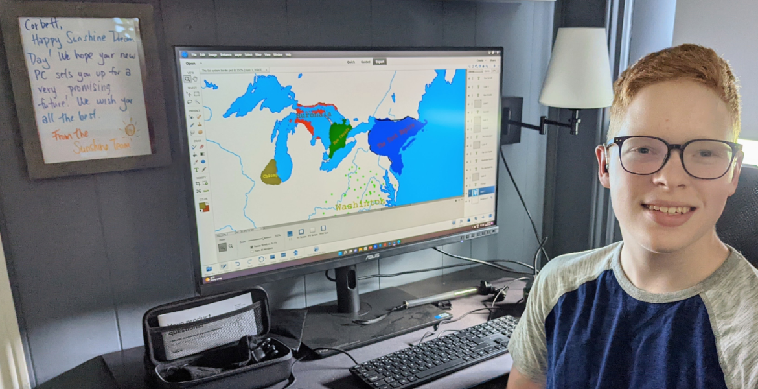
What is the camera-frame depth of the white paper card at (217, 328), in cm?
104.7
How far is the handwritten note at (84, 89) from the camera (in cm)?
105.7
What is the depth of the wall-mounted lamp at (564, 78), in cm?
135.5
